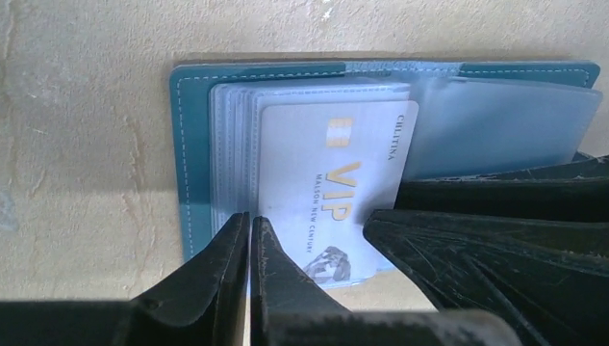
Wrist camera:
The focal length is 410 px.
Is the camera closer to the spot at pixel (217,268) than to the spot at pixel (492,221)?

yep

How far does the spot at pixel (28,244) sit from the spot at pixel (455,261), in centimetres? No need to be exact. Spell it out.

sixteen centimetres

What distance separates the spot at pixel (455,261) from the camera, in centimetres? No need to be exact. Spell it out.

fourteen centimetres

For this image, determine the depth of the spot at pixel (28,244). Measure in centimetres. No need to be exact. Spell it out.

fifteen centimetres

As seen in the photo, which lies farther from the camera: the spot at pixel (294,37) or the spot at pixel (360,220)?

the spot at pixel (360,220)

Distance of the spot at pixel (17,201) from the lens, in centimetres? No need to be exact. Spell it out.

fourteen centimetres

